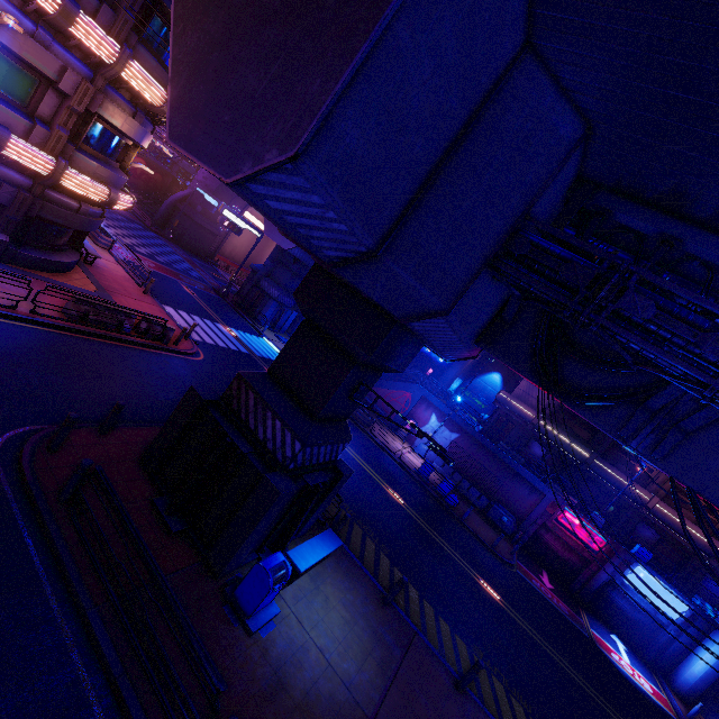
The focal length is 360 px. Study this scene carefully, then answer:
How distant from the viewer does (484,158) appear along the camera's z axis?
694 cm

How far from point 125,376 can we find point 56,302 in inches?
181

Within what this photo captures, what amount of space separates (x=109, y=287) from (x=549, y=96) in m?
21.0

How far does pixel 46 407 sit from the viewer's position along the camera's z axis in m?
9.86

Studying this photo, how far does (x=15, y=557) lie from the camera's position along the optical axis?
6488mm

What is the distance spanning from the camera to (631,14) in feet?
16.7

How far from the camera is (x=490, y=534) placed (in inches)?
968

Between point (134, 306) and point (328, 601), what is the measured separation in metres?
17.2

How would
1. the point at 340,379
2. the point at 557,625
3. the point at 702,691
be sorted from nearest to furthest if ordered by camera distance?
the point at 340,379 < the point at 557,625 < the point at 702,691

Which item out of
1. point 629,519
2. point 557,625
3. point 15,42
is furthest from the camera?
point 629,519

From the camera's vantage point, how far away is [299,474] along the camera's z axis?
946cm

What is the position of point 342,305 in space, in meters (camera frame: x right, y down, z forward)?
(-0.44, -1.37, 9.02)

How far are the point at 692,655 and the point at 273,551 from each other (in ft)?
93.0

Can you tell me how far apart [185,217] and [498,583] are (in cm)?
4848

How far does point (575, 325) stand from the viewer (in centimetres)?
764

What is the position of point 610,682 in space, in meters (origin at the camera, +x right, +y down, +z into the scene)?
(12.17, 15.65, 17.42)

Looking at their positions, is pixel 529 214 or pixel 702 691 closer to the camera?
pixel 529 214

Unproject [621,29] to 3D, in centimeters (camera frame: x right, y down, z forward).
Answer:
(390, -490, 534)

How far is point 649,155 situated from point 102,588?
1324 centimetres

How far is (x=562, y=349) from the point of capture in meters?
10.3

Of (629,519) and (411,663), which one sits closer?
(411,663)

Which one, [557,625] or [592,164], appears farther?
[557,625]

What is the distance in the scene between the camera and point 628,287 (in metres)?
6.60
